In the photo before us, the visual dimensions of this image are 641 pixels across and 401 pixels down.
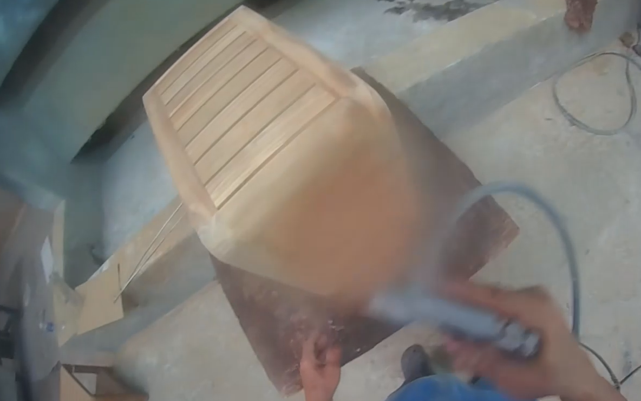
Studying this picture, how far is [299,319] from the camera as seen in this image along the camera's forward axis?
81.5 cm

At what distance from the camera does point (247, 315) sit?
2.830 ft

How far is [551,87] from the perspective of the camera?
142.4 centimetres

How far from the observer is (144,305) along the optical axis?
1648 millimetres

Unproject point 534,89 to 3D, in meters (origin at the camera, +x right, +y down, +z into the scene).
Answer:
(1.124, -0.628, 1.450)

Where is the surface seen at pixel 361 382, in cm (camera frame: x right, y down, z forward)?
(16.8, 80.3, 130.9)

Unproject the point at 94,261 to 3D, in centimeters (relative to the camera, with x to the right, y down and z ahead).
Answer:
(-172.3, 41.2, 205.5)

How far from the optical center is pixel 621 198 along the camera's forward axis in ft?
3.443

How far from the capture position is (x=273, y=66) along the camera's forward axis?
504mm

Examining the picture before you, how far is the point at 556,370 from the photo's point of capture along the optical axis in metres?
0.163

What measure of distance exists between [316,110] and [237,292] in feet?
2.105

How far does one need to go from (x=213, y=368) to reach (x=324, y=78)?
64.81 inches

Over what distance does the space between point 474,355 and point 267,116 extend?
0.400 m

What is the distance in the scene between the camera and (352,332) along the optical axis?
71.3 cm

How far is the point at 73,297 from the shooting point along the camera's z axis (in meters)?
1.596

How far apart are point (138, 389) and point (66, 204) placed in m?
1.643
